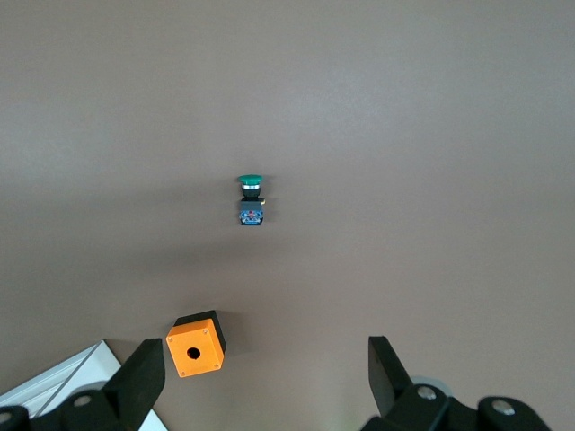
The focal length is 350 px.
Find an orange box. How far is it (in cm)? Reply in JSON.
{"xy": [196, 345], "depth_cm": 56.5}
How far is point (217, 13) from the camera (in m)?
0.510
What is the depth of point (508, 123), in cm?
55.4
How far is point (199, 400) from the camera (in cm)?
65.9
